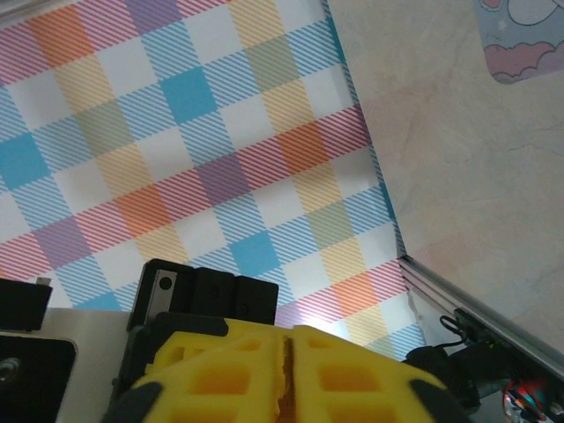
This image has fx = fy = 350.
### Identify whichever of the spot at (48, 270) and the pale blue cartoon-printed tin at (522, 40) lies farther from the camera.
the spot at (48, 270)

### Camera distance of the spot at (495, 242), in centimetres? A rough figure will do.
~40 cm

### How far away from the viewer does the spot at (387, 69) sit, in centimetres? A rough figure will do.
~49 cm

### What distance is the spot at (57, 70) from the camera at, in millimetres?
~637 mm

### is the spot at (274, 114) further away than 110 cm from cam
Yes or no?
no

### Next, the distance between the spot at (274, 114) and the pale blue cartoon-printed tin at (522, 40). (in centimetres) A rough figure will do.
~54 cm

